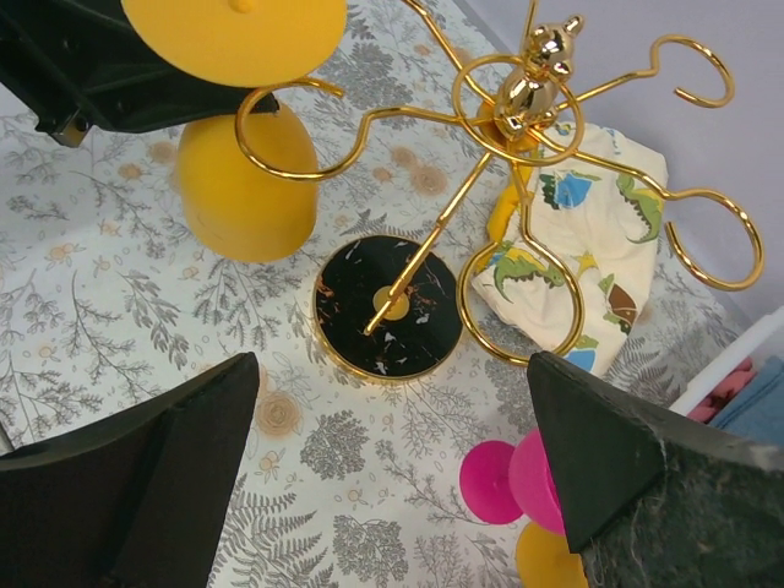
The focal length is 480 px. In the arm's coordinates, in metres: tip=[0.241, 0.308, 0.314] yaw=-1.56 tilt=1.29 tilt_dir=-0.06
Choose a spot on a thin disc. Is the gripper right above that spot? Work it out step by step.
Thin disc: at (246, 43)
Where the gripper would land: (320, 453)
Gap right in the image ≈ -0.056 m
Gap up in the image ≈ 0.104 m
Image right, in the arm's axes = (cos(yaw), sin(yaw)) = (cos(-1.56), sin(-1.56)) = (0.011, -1.000)
Image up, in the arm's axes = (-sin(yaw), cos(yaw)) = (1.000, 0.011)
Move = gap right × image right + gap up × image up = -0.056 × (0.011, -1.000) + 0.104 × (1.000, 0.011) = (0.103, 0.057) m
Goal = tip + move = (0.241, 0.308) + (0.103, 0.057) = (0.344, 0.365) m
Distance to move = √(0.103² + 0.057²) = 0.118 m
Lined up (within 0.02 m)? 0.118 ≥ 0.02, so no
